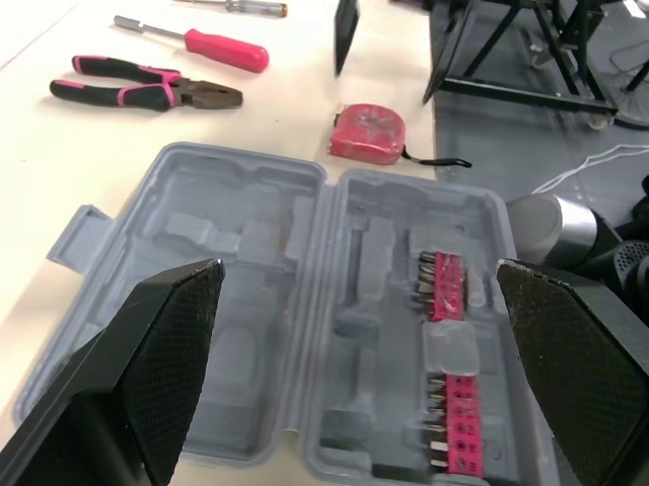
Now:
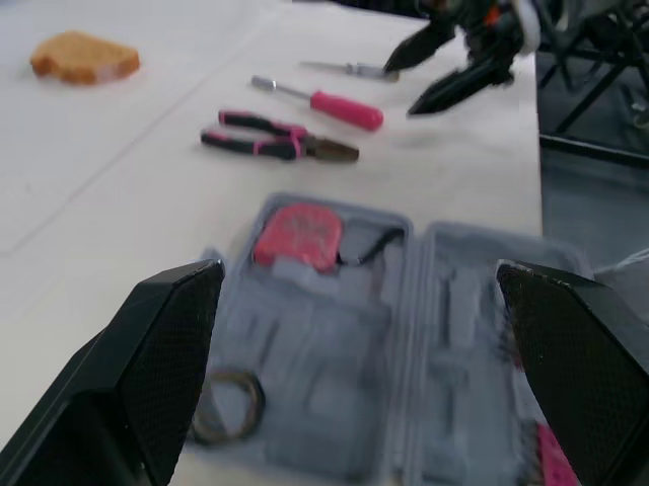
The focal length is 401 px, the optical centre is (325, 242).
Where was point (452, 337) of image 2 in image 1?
[363, 293]
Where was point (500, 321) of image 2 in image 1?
[414, 273]
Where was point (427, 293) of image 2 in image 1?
[334, 248]
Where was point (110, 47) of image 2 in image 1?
out of view
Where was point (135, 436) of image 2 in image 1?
on the gripper
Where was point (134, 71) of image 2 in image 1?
out of view
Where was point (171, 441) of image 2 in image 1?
on the gripper
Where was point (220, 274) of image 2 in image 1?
on the gripper
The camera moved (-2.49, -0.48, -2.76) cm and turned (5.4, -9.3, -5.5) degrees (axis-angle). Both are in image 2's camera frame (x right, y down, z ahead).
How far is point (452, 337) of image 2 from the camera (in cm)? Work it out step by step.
In image 1: (363, 293)
Lens distortion: small
Corrected for the turn = (363, 293) rotated by (-5.4, 9.3, 5.5) degrees = (424, 341)
Shift in x = 424 - 452 = -28 px
Pixels from centre = 424 - 325 = 99 px
Depth = (focal length × move right - pixels from centre × move ahead) / shift = (401 × (-2.49) - 99 × (-2.76)) / (-28) = (-998.49 - (-273.24)) / (-28) = -725.25 / (-28) = 25.9 cm
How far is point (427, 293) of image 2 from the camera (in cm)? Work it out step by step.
In image 1: (334, 248)
Lens distortion: small
Corrected for the turn = (334, 248) rotated by (-5.4, 9.3, 5.5) degrees = (398, 290)
Shift in x = 398 - 427 = -29 px
Pixels from centre = 398 - 325 = 73 px
Depth = (focal length × move right - pixels from centre × move ahead) / shift = (401 × (-2.49) - 73 × (-2.76)) / (-29) = (-998.49 - (-201.48)) / (-29) = -797.01 / (-29) = 27.5 cm
